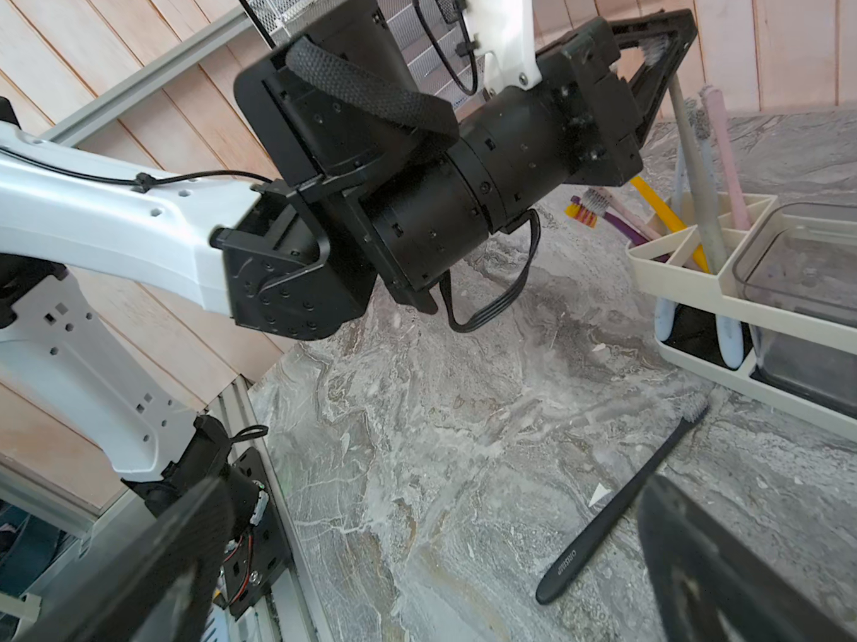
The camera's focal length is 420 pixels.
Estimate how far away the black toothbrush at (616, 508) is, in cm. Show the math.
Actual size ≈ 18.7 cm
Edges: (537, 602), (707, 401)
Size in the image = √((707 − 537)² + (602 − 401)²) = 263 px
Distance = focal length × actual size ÷ size in the image = 420 × 18.7 ÷ 263 = 29.9 cm
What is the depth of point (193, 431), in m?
0.429
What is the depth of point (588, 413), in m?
0.379
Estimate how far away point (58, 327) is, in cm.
32.5
